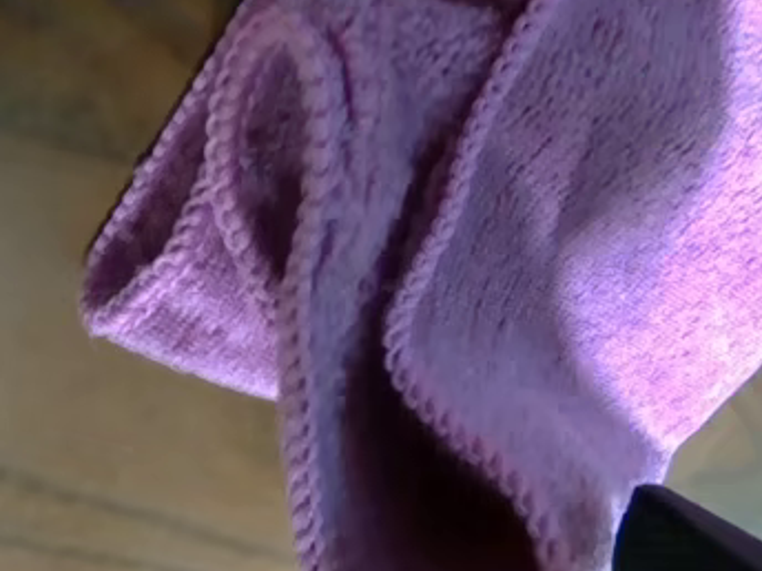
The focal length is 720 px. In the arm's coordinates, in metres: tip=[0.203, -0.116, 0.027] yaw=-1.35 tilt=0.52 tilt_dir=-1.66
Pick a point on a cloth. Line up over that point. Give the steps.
Cloth: pixel (581, 105)
Going straight down, the gripper lands at: (272, 519)
Gap right in the picture ~ 0.058 m
Gap up in the picture ~ 0.042 m
Picture right, in the arm's axes = (cos(yaw), sin(yaw)) = (cos(-1.35), sin(-1.35)) = (0.219, -0.976)
Picture up, in the arm's axes = (-sin(yaw), cos(yaw)) = (0.976, 0.219)
Move = gap right * picture right + gap up * picture up = 0.058 * (0.219, -0.976) + 0.042 * (0.976, 0.219) = (0.054, -0.047) m
New position = tip + move = (0.203, -0.116) + (0.054, -0.047) = (0.257, -0.163) m
Distance to move = sqrt(0.054**2 + (-0.047)**2) = 0.072 m
Lined up before moving (within 0.02 m)? 0.072 >= 0.02, so no
